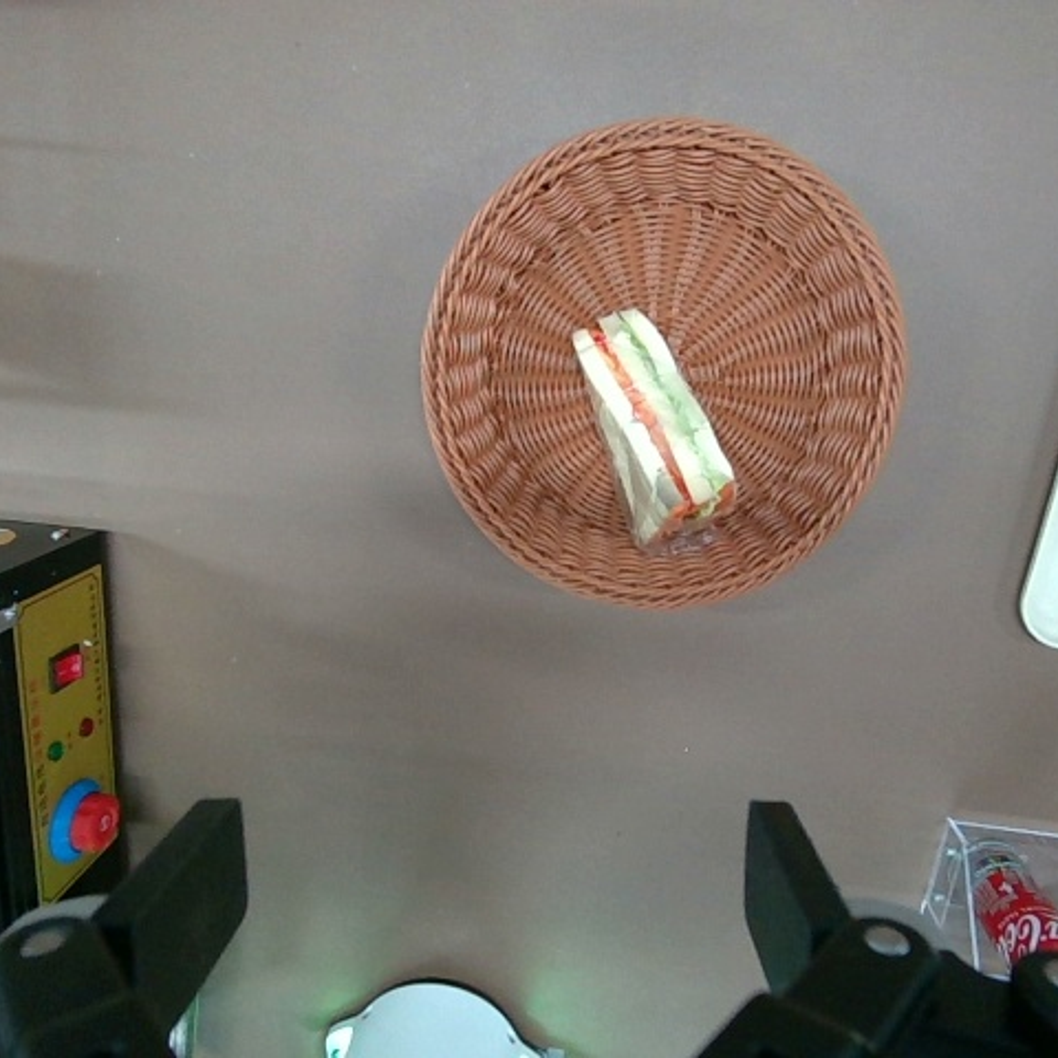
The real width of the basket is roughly 291mm.
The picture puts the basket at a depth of 540mm.
